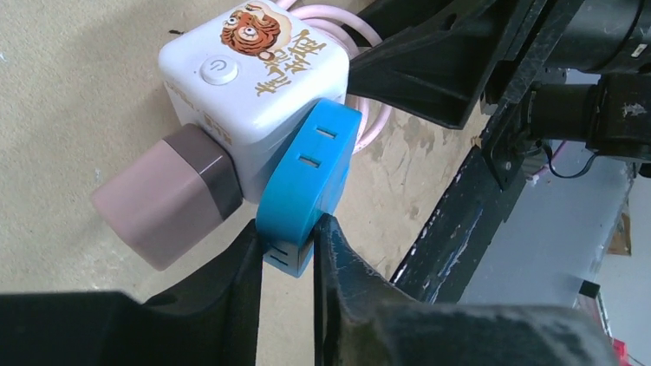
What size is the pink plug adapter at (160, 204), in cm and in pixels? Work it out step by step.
True size ≈ 4.3 cm
Edges: (120, 237), (226, 152)
Apparent size = √((226 - 120)² + (237 - 152)²) = 136 px
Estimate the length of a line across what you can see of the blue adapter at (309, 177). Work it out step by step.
True size ≈ 6.3 cm
Edges: (268, 262), (345, 106)
Apparent size = √((345 - 268)² + (262 - 106)²) = 174 px
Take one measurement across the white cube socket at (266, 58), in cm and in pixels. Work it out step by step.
True size ≈ 5.6 cm
Edges: (206, 130), (299, 19)
Apparent size = √((299 - 206)² + (130 - 19)²) = 145 px
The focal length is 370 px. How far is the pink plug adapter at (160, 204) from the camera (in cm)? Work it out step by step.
Depth = focal length × true size / apparent size = 370 × 4.3 / 136 = 11.7 cm
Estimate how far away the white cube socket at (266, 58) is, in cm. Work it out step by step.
Depth = focal length × true size / apparent size = 370 × 5.6 / 145 = 14.3 cm
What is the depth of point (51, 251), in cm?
16.5
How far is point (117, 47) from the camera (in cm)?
17.0
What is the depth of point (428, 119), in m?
0.213
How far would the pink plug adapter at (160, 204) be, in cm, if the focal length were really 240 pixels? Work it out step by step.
Depth = focal length × true size / apparent size = 240 × 4.3 / 136 = 7.6 cm
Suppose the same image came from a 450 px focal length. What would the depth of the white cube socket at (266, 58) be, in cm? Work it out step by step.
Depth = focal length × true size / apparent size = 450 × 5.6 / 145 = 17.4 cm
